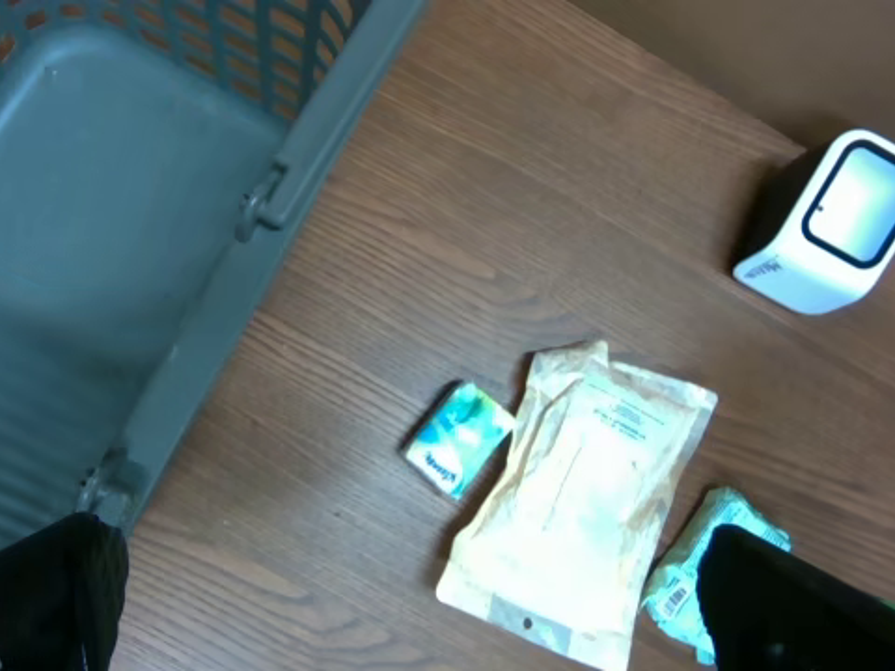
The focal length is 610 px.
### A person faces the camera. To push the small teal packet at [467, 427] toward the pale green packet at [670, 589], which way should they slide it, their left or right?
left

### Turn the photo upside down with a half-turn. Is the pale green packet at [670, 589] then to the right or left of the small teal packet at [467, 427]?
left

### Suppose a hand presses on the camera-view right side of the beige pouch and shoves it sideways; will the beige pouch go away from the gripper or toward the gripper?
toward the gripper

